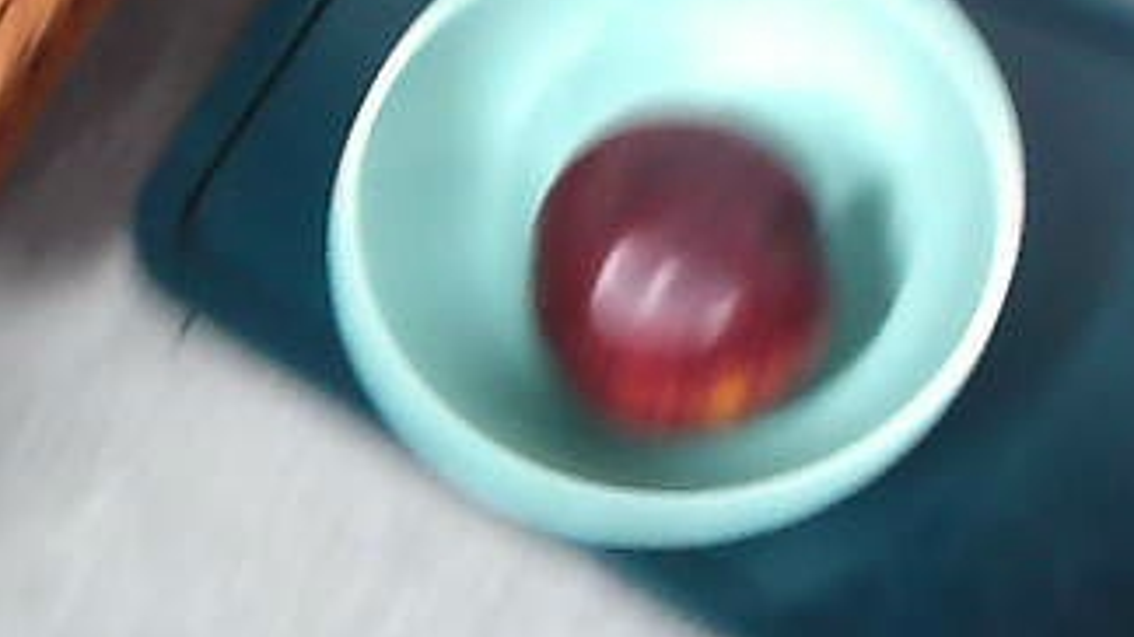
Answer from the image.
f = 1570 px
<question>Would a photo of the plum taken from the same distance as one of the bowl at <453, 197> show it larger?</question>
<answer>no</answer>
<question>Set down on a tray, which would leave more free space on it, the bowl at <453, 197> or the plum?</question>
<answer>the plum</answer>
